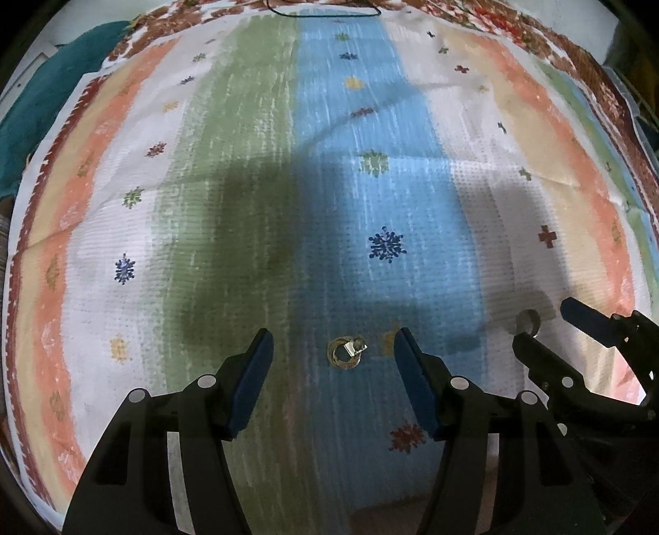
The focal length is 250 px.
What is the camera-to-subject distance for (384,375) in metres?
0.130

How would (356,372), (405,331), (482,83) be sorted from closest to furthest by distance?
(405,331), (356,372), (482,83)

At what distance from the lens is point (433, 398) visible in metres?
0.070

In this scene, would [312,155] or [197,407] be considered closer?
[197,407]

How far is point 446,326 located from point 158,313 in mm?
178

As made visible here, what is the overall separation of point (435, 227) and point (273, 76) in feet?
0.692

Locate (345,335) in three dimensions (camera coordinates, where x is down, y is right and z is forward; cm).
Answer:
(3.5, 0.7, 13.6)

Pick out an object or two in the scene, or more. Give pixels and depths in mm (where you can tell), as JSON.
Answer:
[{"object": "pale stone", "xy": [347, 351], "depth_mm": 133}, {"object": "silver ring", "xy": [527, 321]}, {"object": "teal cloth", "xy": [49, 86]}, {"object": "striped cloth", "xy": [263, 214], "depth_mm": 152}]

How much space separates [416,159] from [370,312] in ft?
0.374

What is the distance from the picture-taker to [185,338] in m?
0.129

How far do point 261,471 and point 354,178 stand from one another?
192 millimetres

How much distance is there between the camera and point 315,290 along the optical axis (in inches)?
5.59

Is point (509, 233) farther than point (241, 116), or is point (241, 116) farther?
point (241, 116)

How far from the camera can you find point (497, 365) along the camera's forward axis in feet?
0.424

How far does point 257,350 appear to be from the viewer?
3.76 inches

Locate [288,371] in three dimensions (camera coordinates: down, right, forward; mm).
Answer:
(54, -25, 129)

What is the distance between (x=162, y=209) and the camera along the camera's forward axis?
0.150 meters

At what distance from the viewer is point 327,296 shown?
0.141 meters
